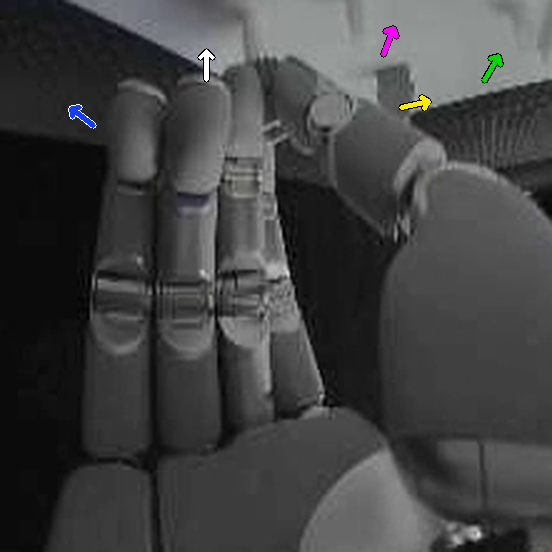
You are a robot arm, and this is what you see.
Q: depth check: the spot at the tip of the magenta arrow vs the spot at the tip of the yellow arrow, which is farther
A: The spot at the tip of the yellow arrow.
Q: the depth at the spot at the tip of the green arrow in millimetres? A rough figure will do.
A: 144 millimeters.
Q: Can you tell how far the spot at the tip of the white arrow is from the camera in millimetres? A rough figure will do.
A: 133 millimeters.
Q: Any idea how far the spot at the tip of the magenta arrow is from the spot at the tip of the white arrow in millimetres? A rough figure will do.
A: 83 millimeters.
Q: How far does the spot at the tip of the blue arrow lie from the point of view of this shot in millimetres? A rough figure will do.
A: 173 millimeters.
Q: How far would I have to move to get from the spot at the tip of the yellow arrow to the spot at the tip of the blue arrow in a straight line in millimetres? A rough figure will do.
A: 237 millimeters.
